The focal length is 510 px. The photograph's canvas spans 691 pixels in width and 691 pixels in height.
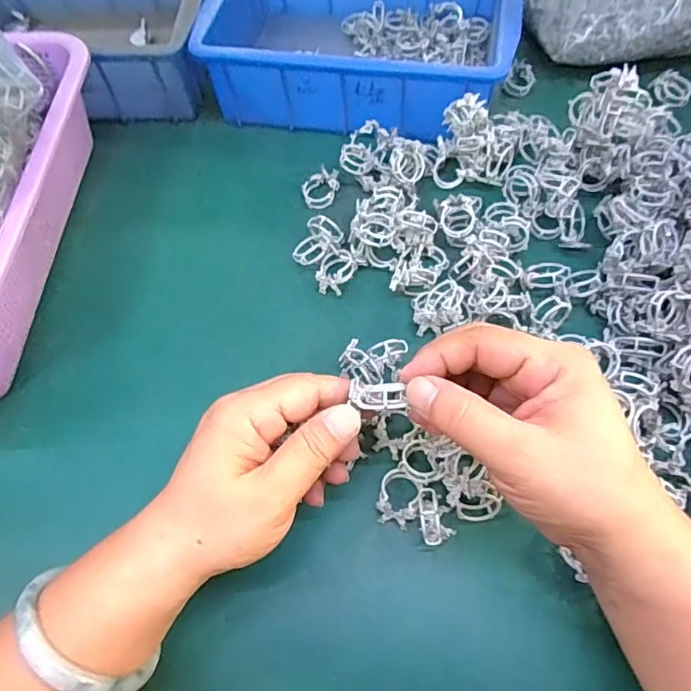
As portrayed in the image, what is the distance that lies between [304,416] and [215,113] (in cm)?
34.4

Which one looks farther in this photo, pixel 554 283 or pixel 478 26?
pixel 478 26

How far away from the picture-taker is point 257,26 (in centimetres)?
48.2

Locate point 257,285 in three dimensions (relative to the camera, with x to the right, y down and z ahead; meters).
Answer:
(-0.064, -0.044, 0.374)

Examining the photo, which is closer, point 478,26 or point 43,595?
point 43,595

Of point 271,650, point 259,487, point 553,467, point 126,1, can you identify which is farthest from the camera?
point 126,1

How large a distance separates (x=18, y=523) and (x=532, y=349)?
303 millimetres

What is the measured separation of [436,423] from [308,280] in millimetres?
189

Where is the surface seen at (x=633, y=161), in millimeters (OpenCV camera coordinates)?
(197, -126, 349)

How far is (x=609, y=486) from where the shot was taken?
0.191 meters

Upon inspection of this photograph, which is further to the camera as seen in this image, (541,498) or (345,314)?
(345,314)

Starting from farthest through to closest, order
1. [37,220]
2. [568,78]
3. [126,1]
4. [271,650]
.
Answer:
[126,1], [568,78], [37,220], [271,650]

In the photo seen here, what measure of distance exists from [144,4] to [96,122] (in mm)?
164

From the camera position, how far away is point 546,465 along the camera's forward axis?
0.193m

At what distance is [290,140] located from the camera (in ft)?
1.420

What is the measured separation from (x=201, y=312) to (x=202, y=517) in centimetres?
18.4

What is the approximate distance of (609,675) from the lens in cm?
24.9

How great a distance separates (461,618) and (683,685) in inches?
3.92

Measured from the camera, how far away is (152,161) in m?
0.444

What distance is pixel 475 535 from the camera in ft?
0.941

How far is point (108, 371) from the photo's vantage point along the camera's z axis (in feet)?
1.137

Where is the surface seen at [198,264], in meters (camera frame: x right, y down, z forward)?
(-0.110, -0.061, 0.385)

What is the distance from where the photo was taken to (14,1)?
510 millimetres
